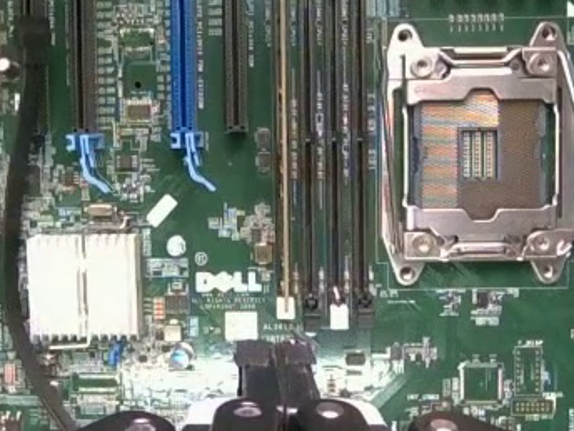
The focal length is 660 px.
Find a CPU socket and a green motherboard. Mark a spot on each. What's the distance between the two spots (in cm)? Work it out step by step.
CPU socket: pixel (479, 121), depth ≈ 25.9 cm
Green motherboard: pixel (246, 216), depth ≈ 26.7 cm
Offset across the image ≈ 10.0 cm
Depth offset = 26.7 - 25.9 = 0.8 cm
Straight-line distance = √(offset across the image² + depth offset²) = √(10.0² + 0.8²) = 10.0 cm
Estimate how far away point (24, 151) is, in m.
0.26
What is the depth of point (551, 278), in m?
0.26
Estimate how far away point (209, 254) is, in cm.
26.9
